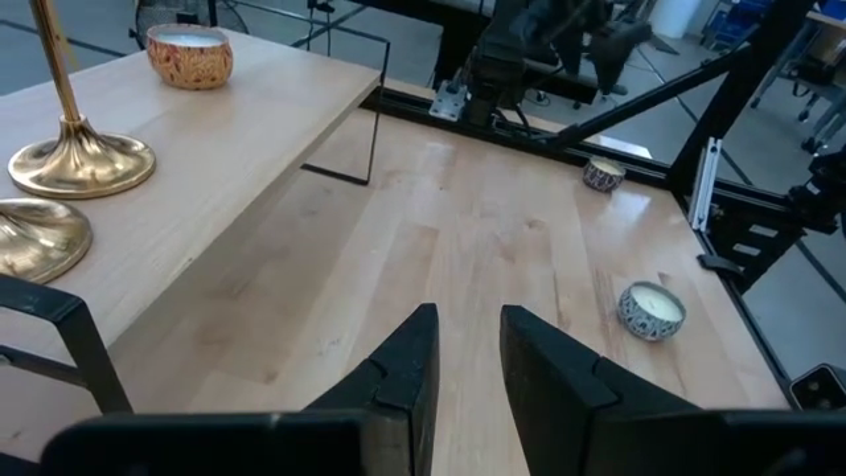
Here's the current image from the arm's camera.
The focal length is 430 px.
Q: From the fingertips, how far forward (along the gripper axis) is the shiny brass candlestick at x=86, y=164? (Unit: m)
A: I'd say 0.13m.
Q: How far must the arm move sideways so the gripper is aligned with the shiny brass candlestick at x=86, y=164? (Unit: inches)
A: Around 8in to the left.
